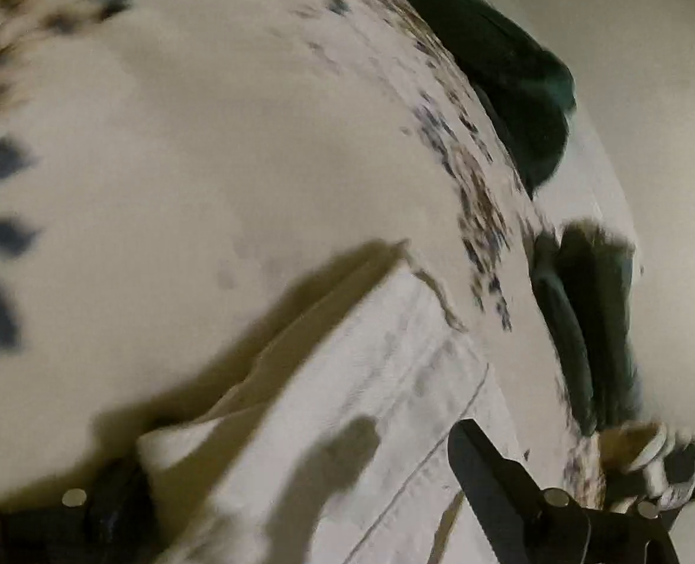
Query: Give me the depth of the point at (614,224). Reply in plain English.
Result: About 150 centimeters.
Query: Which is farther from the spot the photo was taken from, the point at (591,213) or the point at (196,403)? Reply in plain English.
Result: It would be the point at (591,213).
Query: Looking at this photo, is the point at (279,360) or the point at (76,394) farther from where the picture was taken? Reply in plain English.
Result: The point at (279,360) is the more distant one.
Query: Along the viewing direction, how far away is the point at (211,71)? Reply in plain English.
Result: It's about 13 centimeters away.
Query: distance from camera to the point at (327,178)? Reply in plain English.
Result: That's 16 centimeters.
